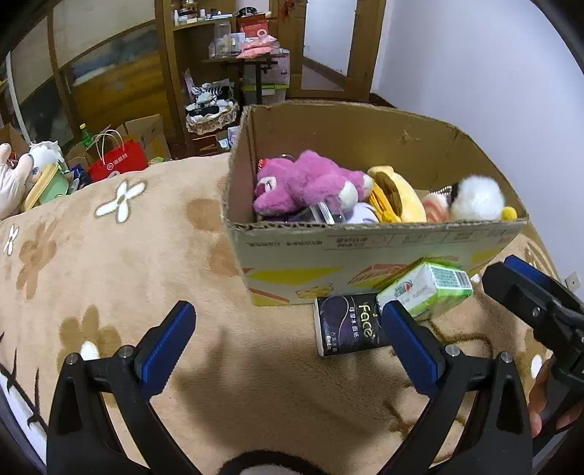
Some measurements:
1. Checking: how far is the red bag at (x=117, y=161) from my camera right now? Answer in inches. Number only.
24.5
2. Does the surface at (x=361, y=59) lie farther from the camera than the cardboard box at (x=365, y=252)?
yep
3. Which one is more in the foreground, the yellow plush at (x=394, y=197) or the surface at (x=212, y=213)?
yellow plush at (x=394, y=197)
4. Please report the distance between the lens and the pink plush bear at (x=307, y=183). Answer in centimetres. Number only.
16.8
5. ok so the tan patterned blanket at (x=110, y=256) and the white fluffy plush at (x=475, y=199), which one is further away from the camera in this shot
tan patterned blanket
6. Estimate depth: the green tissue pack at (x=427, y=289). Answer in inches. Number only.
4.9
